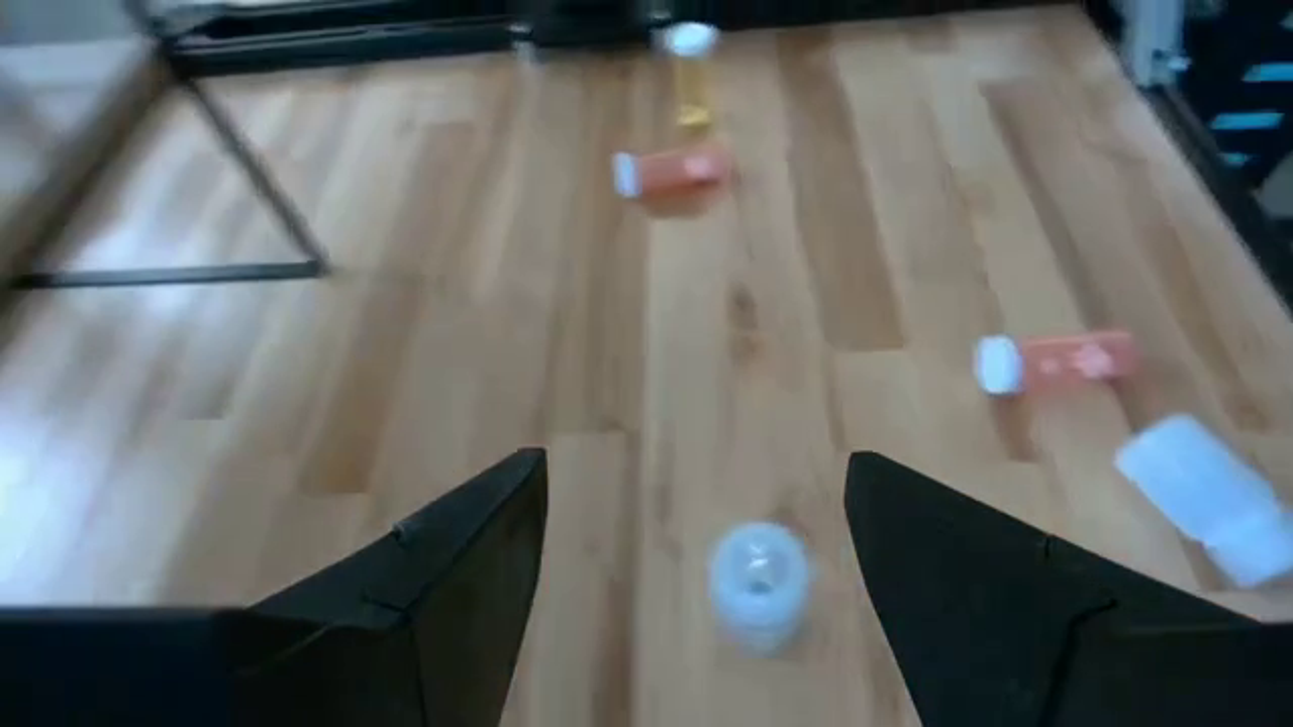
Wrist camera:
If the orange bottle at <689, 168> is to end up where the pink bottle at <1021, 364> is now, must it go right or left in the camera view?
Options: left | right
right
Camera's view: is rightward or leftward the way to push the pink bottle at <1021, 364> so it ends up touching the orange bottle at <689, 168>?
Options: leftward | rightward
leftward
